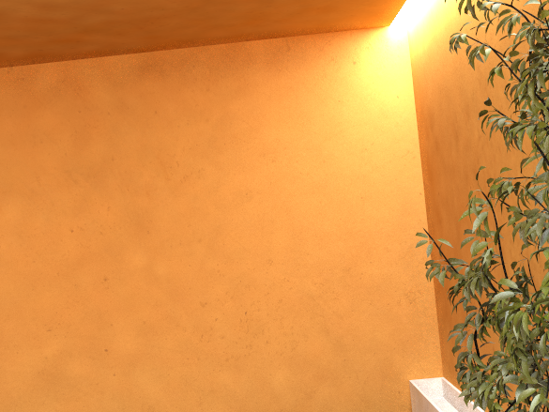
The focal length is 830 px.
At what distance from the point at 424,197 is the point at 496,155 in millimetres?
1919

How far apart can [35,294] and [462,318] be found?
10.1ft

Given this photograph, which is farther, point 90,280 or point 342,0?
point 90,280

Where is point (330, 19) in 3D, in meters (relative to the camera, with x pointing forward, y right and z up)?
(5.78, 0.39, 1.29)

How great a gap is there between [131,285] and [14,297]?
88 cm

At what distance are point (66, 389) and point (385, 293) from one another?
8.09ft

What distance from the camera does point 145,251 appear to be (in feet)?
20.1

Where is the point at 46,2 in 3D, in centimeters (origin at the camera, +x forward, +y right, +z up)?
(461, -128, 114)

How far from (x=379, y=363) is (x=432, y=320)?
1.63 feet

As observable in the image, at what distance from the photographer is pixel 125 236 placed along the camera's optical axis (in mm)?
6130

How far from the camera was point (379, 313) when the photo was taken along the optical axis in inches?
242

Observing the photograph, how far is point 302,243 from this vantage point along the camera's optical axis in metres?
6.15

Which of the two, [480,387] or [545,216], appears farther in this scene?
[480,387]

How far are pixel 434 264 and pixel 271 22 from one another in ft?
9.11

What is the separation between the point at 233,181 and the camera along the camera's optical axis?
6.15 metres

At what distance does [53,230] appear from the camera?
6120 mm

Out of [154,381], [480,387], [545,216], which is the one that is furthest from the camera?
[154,381]

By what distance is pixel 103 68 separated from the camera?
20.2 feet

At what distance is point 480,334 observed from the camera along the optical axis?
3213mm

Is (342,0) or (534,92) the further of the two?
(342,0)

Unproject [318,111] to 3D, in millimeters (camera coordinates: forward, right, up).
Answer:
(6175, 323, 699)

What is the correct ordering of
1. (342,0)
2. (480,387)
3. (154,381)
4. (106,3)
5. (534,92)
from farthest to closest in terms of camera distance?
(154,381), (342,0), (106,3), (480,387), (534,92)

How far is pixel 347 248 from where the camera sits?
6.16m
